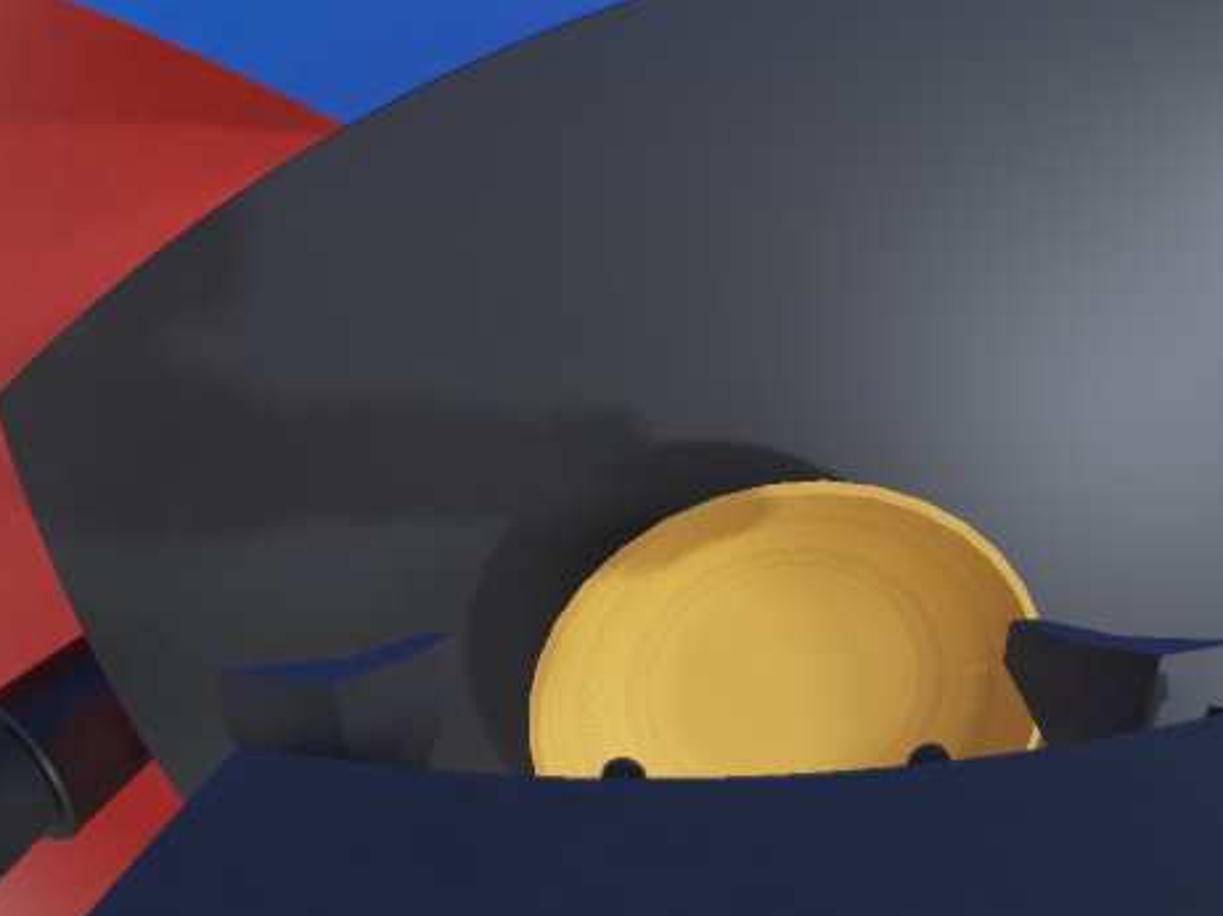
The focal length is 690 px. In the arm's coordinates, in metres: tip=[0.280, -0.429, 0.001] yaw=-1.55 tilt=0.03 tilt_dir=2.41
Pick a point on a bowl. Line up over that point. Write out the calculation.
Bowl: at (784, 641)
Where the gripper would land: (723, 540)
Offset right in the picture: about 0.020 m
Offset up in the picture: about -0.037 m
Picture right, in the arm's axes = (cos(yaw), sin(yaw)) = (cos(-1.55), sin(-1.55)) = (0.021, -1.000)
Picture up, in the arm's axes = (-sin(yaw), cos(yaw)) = (1.000, 0.021)
Move = offset right * picture right + offset up * picture up = 0.020 * (0.021, -1.000) + (-0.037) * (1.000, 0.021) = (-0.037, -0.021) m
New position = tip + move = (0.280, -0.429) + (-0.037, -0.021) = (0.243, -0.450) m
Distance to move = sqrt((-0.037)^2 + (-0.021)^2) = 0.043 m
Already lined up (within 0.02 m)? 0.043 >= 0.02, so no
